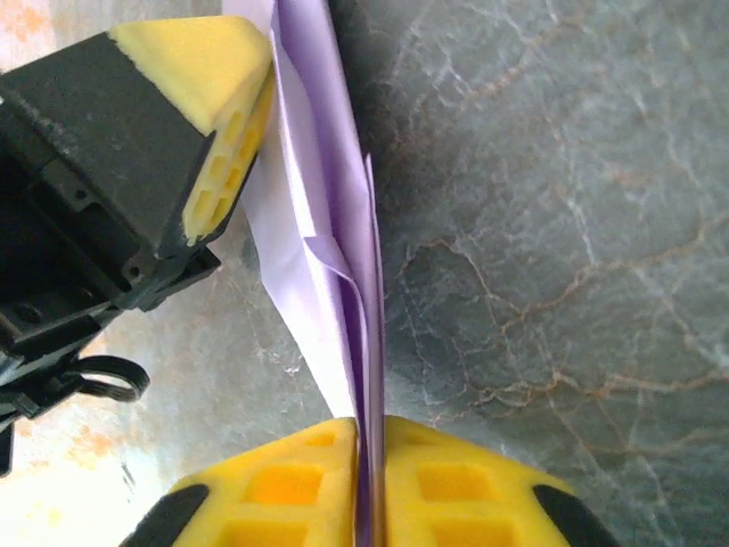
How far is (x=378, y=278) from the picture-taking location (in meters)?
0.093

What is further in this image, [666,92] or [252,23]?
[252,23]

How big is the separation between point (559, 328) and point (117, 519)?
0.720 meters

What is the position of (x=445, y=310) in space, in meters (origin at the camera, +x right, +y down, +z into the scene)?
(0.018, 0.009, 0.103)

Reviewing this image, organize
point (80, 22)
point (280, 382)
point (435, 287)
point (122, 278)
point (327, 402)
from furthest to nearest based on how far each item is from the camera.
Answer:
point (80, 22) > point (280, 382) > point (327, 402) > point (122, 278) > point (435, 287)

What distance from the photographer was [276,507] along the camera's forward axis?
59mm

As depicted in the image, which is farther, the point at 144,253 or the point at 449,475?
the point at 144,253

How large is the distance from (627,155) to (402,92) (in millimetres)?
53

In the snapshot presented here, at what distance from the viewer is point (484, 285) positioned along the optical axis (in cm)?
9.3

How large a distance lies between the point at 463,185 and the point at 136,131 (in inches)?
3.33

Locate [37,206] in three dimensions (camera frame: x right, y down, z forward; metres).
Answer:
(-0.093, -0.018, 0.123)

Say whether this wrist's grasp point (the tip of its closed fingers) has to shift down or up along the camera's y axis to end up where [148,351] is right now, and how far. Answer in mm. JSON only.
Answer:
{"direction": "down", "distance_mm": 32}

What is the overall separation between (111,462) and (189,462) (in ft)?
1.247

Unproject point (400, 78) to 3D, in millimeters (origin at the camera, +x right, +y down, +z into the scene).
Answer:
(7, -45, 104)

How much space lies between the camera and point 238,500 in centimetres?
6.1

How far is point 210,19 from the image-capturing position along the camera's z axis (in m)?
0.124

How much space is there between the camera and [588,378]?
78 millimetres

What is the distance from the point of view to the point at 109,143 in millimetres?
115

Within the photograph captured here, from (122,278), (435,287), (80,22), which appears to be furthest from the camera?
(80,22)

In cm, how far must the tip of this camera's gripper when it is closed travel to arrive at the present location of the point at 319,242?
4.3

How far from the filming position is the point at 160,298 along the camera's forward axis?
5.95 inches

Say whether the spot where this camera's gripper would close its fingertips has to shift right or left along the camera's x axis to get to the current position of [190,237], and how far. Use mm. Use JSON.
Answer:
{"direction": "left", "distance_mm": 55}

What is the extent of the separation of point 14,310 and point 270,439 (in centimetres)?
11.6

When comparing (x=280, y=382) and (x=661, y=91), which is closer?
(x=661, y=91)

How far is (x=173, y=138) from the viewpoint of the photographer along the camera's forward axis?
0.115 metres

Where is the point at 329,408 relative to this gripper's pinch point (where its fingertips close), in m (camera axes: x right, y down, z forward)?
(-0.014, 0.011, 0.055)
